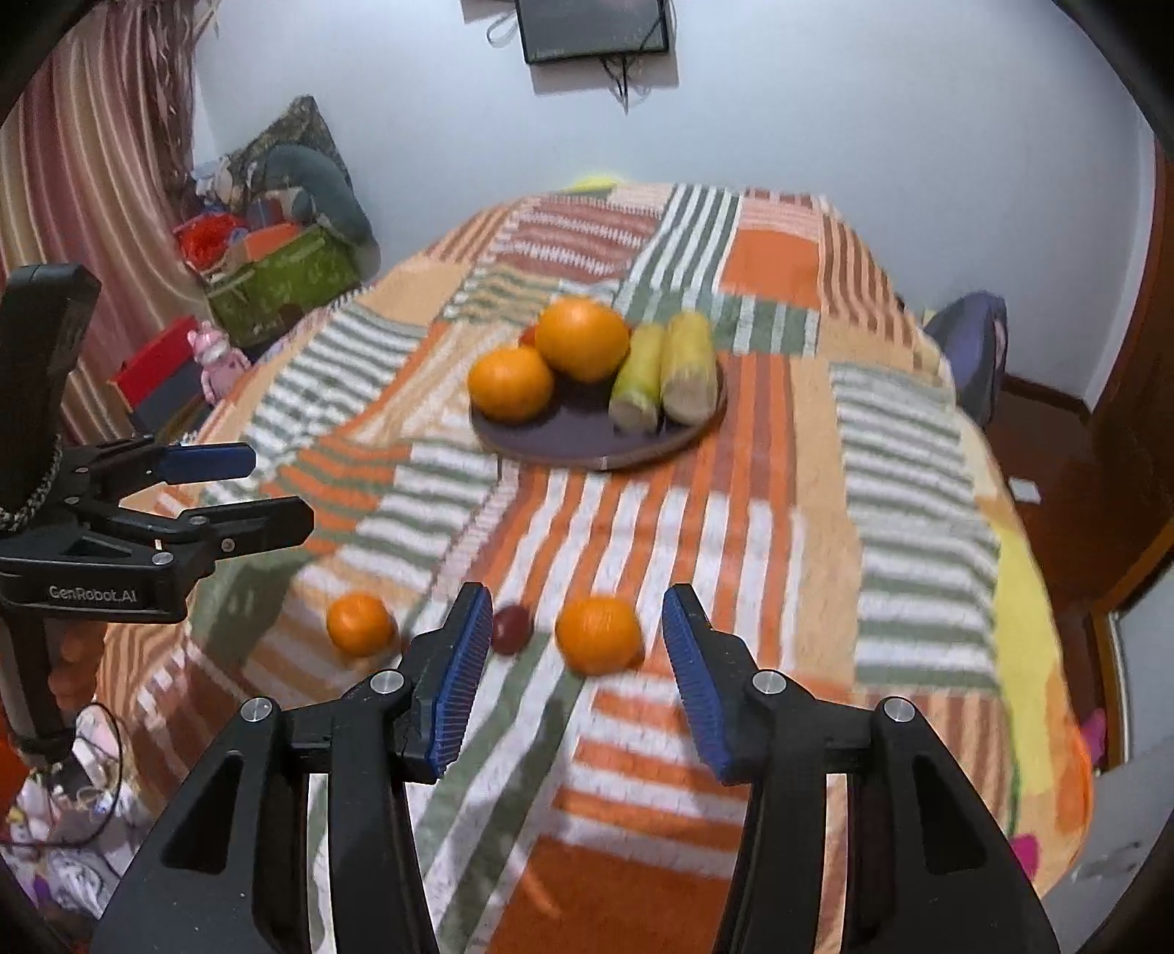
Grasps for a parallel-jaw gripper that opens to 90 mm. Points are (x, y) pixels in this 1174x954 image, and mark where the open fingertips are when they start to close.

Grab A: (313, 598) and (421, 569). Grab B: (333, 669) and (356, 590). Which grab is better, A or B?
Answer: B

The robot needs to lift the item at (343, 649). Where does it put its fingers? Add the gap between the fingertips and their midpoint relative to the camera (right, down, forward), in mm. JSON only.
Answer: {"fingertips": [[327, 665], [400, 593]], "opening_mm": 57, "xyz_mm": [-108, 74, 208]}

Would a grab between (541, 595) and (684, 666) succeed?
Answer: Yes

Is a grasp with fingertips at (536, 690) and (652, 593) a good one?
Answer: Yes

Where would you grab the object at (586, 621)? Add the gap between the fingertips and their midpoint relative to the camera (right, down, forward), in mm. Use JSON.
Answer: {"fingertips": [[534, 651], [664, 633]], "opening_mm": 58, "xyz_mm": [12, 69, 191]}

